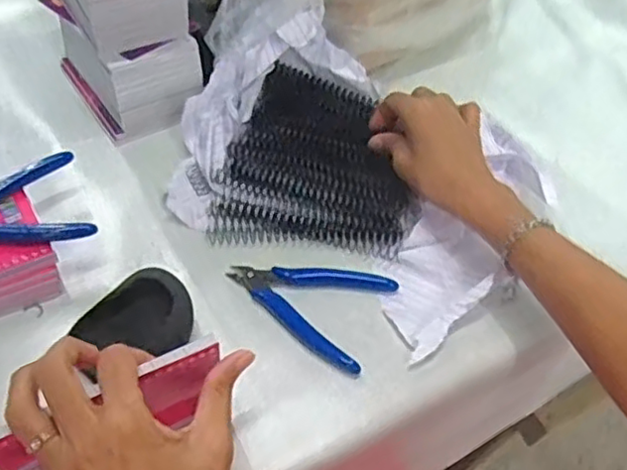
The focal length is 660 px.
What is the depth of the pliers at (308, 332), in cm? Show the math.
Edges: (226, 273), (398, 288)
True size parallel to the image plane ≈ 13.2 cm
Size in pixels = √((398 − 226)² + (288 − 273)²) = 173 px
Depth = focal length × true size / size in pixels = 660 × 13.2 / 173 = 50.4 cm
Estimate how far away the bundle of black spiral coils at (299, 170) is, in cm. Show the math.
Edges: (209, 207), (420, 207)
True size parallel to the image plane ≈ 17.9 cm
Size in pixels = 420 − 209 = 211 px
Depth = focal length × true size / size in pixels = 660 × 17.9 / 211 = 56.0 cm
